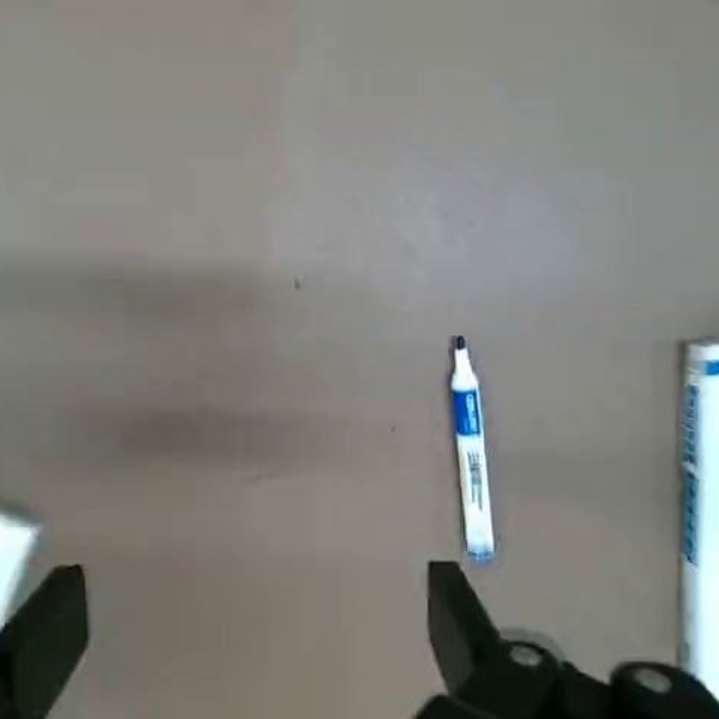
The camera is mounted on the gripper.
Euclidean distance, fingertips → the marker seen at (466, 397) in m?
0.215
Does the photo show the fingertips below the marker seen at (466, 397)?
yes
